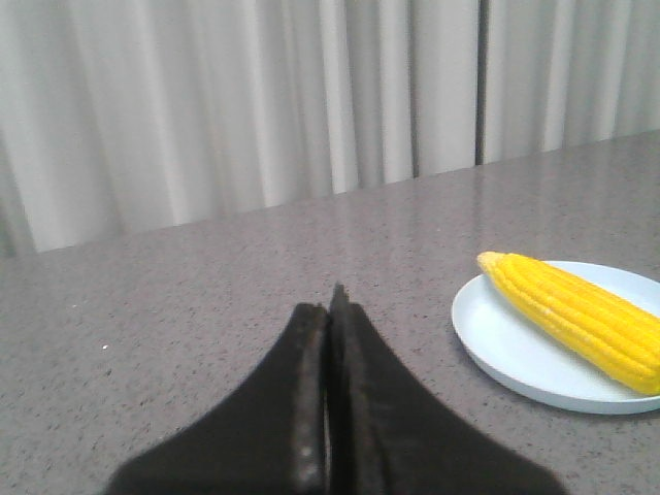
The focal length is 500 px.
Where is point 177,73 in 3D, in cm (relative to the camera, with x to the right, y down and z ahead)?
(-20.1, -19.9, 67.0)

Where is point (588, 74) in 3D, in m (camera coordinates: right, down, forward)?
(0.430, -0.250, 0.852)

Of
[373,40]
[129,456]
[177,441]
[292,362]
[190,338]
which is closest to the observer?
[177,441]

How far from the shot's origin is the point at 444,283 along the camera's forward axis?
0.498 metres

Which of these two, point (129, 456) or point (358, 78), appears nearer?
point (129, 456)

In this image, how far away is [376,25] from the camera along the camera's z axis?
0.732 m

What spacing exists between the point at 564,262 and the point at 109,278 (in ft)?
1.597

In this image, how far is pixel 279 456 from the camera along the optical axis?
6.1cm

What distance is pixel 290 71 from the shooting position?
2.369ft

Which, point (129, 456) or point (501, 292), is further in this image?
point (501, 292)

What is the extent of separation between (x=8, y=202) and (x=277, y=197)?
35.9 centimetres

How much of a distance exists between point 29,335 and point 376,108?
54.0 centimetres

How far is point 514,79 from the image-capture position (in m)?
0.822

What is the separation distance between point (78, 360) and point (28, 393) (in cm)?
4.5

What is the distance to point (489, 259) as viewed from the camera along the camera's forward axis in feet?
1.497

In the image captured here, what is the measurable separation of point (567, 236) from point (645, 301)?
152 millimetres

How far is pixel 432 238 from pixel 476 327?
19.1 cm

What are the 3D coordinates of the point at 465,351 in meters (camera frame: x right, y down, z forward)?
(0.106, 0.099, 0.399)

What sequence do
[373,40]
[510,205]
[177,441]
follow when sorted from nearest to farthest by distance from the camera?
1. [177,441]
2. [510,205]
3. [373,40]

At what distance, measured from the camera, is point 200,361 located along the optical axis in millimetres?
422

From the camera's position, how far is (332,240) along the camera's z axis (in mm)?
623

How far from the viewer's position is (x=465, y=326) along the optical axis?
41.1 centimetres

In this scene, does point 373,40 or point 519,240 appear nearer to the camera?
point 519,240
